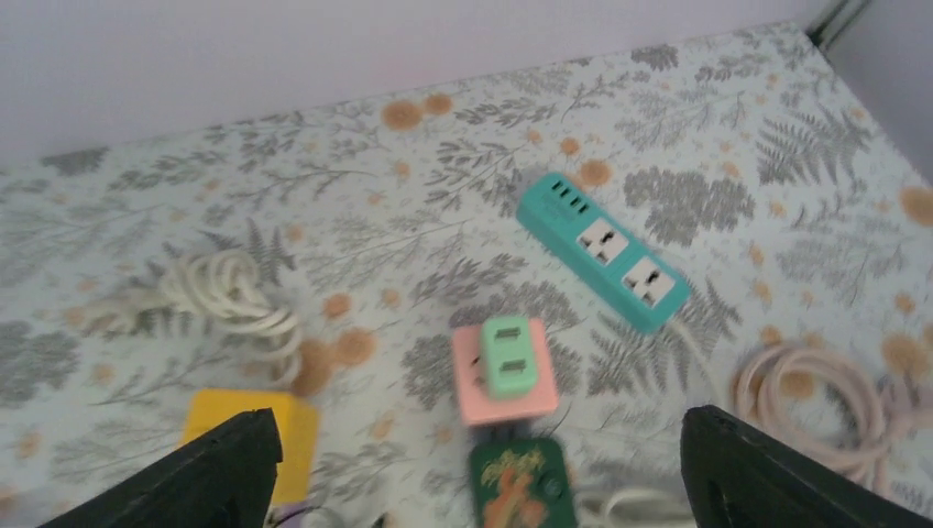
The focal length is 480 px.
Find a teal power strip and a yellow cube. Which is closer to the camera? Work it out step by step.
Teal power strip: pixel (633, 279), depth ≈ 38.8 cm
Yellow cube: pixel (218, 404), depth ≈ 27.4 cm
Depths: 27.4 < 38.8
Answer: yellow cube
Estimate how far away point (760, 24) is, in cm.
57.5
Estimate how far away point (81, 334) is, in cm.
37.5
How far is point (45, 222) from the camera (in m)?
0.414
